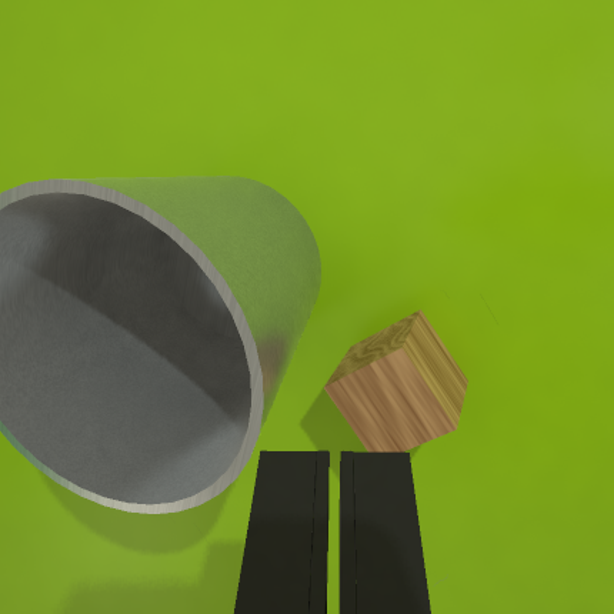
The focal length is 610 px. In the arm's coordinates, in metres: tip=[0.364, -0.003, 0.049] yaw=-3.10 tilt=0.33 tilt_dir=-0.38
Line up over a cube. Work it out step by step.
Cube: at (399, 387)
Where the gripper would land: (427, 289)
Offset right in the picture ≈ -0.002 m
Offset up in the picture ≈ -0.021 m
Picture right, in the arm's axes = (cos(yaw), sin(yaw)) = (cos(-3.10), sin(-3.10)) = (-0.999, -0.042)
Picture up, in the arm's axes = (-sin(yaw), cos(yaw)) = (0.042, -0.999)
Move = offset right × picture right + offset up × picture up = -0.002 × (-0.999, -0.042) + (-0.021) × (0.042, -0.999) = (0.001, 0.021) m
Goal = tip + move = (0.364, -0.003) + (0.001, 0.021) = (0.365, 0.018) m
Distance to move = √(0.001² + 0.021²) = 0.021 m
Already lined up (within 0.02 m)? 0.021 ≥ 0.02, so no
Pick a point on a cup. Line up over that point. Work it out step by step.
Cup: at (133, 327)
Where the gripper would land: (427, 289)
Offset right in the picture ≈ -0.096 m
Offset up in the picture ≈ -0.017 m
Picture right, in the arm's axes = (cos(yaw), sin(yaw)) = (cos(-3.10), sin(-3.10)) = (-0.999, -0.042)
Picture up, in the arm's axes = (-sin(yaw), cos(yaw)) = (0.042, -0.999)
Move = offset right × picture right + offset up × picture up = -0.096 × (-0.999, -0.042) + (-0.017) × (0.042, -0.999) = (0.095, 0.021) m
Goal = tip + move = (0.364, -0.003) + (0.095, 0.021) = (0.459, 0.018) m
Distance to move = √(0.095² + 0.021²) = 0.097 m
Already lined up (within 0.02 m)? 0.097 ≥ 0.02, so no
